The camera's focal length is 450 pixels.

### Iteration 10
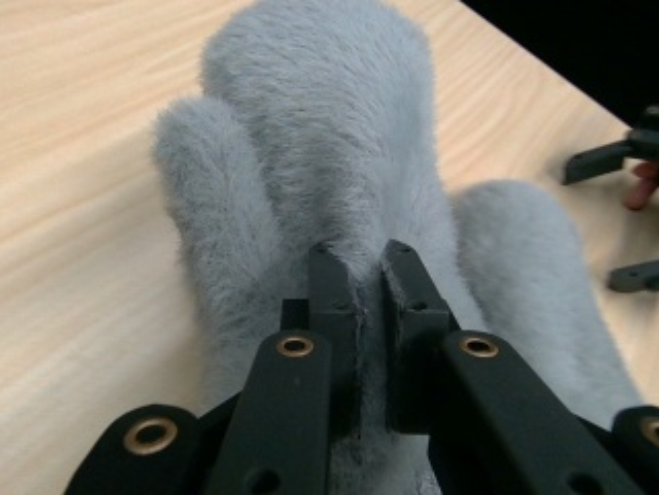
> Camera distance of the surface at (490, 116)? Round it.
roughly 35 cm
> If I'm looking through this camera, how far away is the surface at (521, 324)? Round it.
roughly 22 cm

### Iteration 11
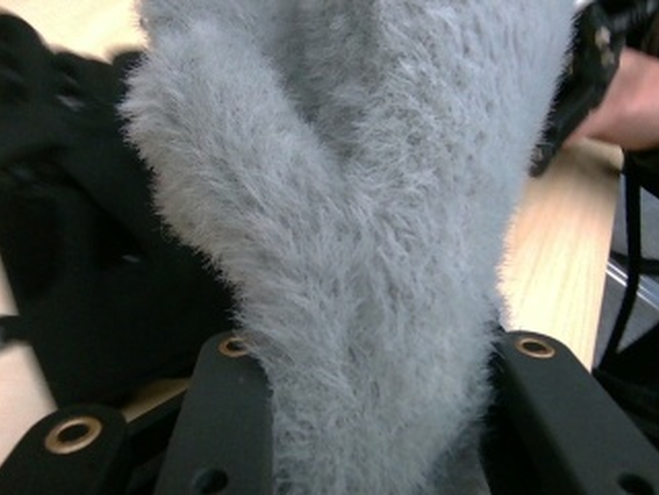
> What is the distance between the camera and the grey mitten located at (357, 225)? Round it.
roughly 7 cm
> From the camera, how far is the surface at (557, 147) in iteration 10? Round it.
roughly 36 cm

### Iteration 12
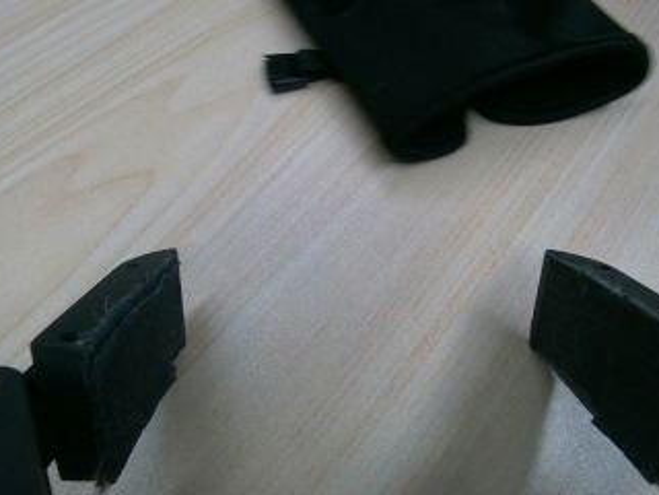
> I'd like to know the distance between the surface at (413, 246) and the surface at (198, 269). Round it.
roughly 6 cm
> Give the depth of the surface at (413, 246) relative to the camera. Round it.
roughly 12 cm
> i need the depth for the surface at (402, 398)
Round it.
roughly 10 cm

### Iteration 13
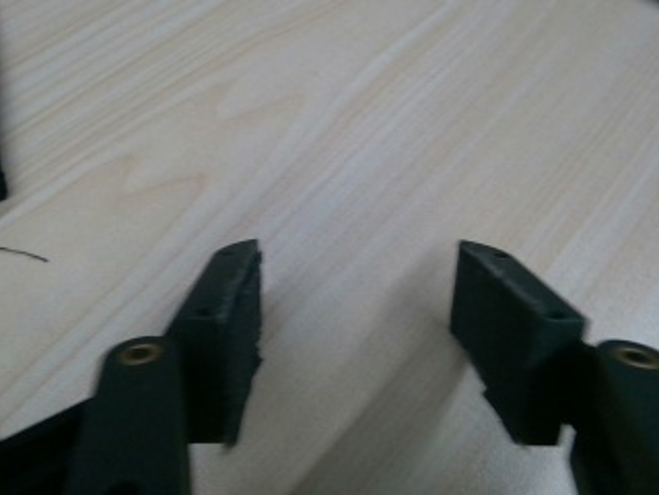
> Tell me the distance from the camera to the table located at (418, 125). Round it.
roughly 14 cm
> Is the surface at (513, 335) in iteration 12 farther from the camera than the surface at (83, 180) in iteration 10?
nope
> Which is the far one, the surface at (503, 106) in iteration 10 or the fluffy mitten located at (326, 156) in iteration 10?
the surface at (503, 106) in iteration 10
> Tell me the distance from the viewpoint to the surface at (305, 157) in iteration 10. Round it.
roughly 12 cm
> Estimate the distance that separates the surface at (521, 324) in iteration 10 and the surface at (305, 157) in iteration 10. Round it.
roughly 16 cm
